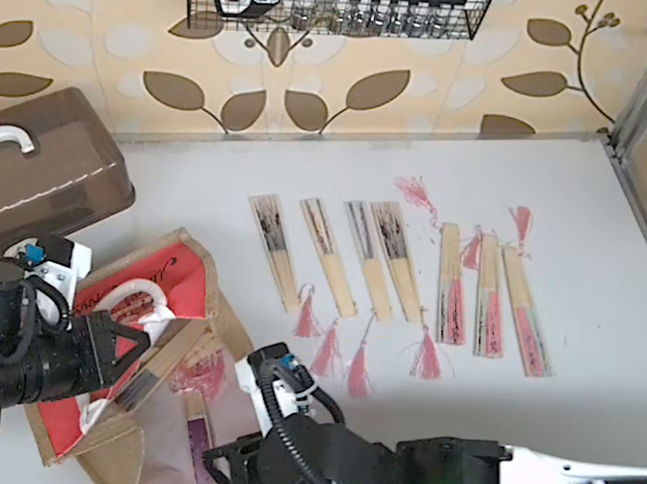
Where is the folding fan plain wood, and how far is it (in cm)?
(326, 359), 96.7 cm
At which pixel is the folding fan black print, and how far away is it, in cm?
(267, 206), 112.2 cm
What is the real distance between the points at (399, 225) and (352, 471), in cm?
64.8
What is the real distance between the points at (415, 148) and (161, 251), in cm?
52.8
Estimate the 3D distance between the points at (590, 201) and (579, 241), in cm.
9.4
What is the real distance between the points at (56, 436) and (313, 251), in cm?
50.6
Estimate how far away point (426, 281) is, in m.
1.045
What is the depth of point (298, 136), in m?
1.260
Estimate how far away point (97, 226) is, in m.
0.947
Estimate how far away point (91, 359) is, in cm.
62.3
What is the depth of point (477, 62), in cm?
114.0
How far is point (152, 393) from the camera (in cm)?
89.1
